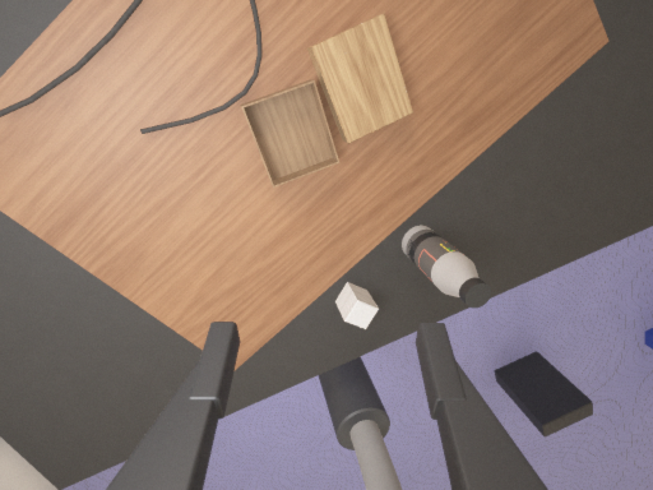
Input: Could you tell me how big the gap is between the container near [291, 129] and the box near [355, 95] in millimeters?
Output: 9 millimeters
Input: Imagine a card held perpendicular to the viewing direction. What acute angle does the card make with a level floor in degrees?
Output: 26°
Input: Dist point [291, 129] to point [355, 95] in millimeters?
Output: 80 millimeters
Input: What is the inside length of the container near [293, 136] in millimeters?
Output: 88 millimeters
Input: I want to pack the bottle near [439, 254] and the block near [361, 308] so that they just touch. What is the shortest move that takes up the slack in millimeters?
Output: 73 millimeters
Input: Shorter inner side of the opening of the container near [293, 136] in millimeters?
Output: 77 millimeters
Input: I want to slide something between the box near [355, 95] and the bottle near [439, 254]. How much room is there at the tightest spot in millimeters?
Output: 148 millimeters
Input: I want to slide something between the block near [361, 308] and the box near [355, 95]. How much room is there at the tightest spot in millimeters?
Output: 190 millimeters
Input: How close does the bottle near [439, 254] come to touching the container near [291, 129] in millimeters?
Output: 145 millimeters
